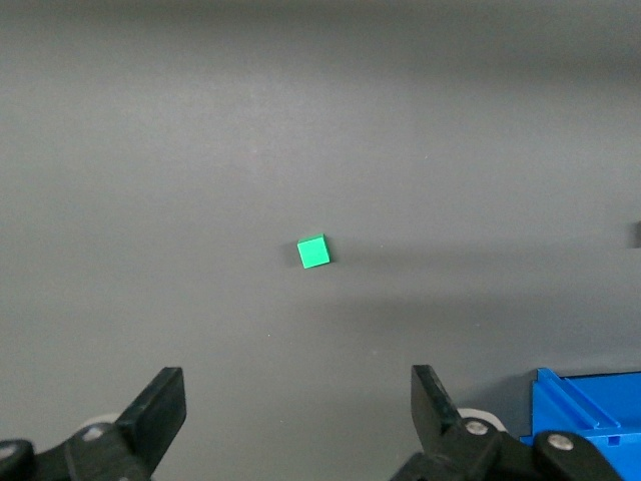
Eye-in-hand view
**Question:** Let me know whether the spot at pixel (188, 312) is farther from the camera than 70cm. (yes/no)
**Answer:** No.

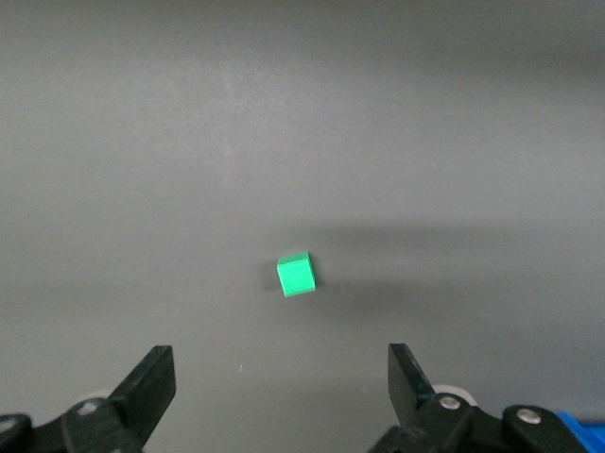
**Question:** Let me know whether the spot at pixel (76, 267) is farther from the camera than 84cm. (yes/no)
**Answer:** No.

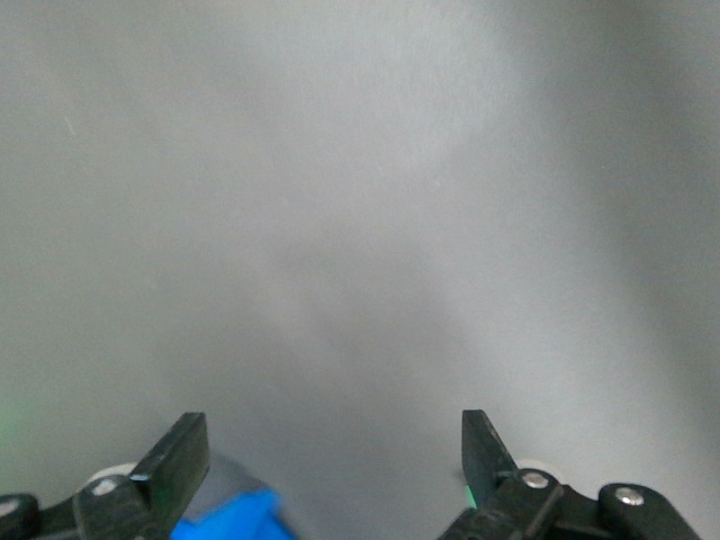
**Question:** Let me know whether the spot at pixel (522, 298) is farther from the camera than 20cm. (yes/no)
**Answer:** Yes.

